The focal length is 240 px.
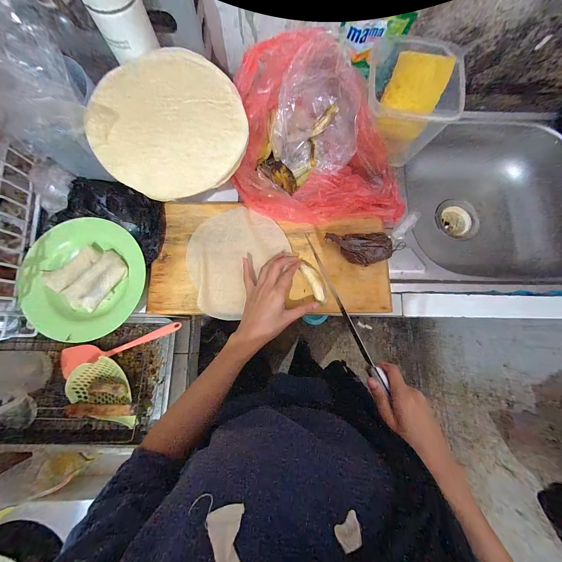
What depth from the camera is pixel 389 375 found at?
12.01 inches

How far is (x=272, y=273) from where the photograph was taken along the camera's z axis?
1.175 feet

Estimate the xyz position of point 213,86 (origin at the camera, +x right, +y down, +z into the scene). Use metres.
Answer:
(-0.090, -0.261, 0.320)

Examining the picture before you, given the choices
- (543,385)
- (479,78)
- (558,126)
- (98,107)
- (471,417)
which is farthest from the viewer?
(471,417)

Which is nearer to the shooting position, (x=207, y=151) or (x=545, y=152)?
(x=207, y=151)

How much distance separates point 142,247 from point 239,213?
0.168 metres

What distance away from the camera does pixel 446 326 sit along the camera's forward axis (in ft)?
3.316

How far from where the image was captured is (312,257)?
407 millimetres

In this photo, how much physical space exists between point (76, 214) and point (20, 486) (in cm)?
55.3

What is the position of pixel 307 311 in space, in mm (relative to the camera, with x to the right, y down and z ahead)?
(40, 47, 368)

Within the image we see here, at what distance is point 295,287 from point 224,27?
451mm

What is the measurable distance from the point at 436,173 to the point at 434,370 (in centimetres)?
85.7

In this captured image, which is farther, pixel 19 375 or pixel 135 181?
pixel 19 375

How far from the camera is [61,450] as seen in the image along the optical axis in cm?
55.4

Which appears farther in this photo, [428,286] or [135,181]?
[428,286]

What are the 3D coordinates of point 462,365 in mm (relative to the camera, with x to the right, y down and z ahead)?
(709, 330, 932)

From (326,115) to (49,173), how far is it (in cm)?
44.4

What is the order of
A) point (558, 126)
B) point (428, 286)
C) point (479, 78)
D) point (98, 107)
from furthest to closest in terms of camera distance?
1. point (558, 126)
2. point (479, 78)
3. point (428, 286)
4. point (98, 107)

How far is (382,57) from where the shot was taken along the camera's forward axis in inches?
16.98

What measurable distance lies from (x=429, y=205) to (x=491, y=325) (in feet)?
1.565

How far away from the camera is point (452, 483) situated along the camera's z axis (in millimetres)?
257

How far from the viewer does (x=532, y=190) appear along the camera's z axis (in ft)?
1.863

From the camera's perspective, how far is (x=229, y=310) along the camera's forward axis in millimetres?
386
